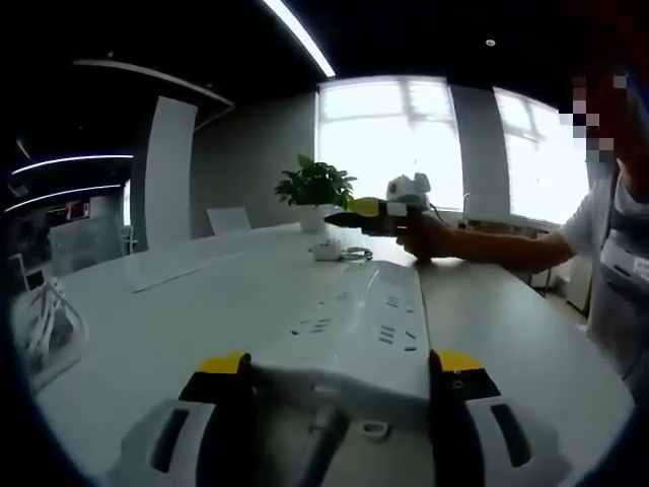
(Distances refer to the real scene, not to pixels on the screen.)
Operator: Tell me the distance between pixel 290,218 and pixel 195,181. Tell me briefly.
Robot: The distance of pixel 290,218 from pixel 195,181 is about 200.6 centimeters.
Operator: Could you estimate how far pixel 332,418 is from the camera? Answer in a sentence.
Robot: The estimated depth of pixel 332,418 from the camera is 7.6 centimeters.
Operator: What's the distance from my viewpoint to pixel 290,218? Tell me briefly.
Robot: Looking through the camera, pixel 290,218 is about 263.1 centimeters away.
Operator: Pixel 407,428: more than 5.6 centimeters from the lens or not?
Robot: Yes
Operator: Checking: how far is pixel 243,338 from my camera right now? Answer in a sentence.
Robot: From the viewpoint of this photo, pixel 243,338 is 15.0 centimeters away.
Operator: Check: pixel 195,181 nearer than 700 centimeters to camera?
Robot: Yes
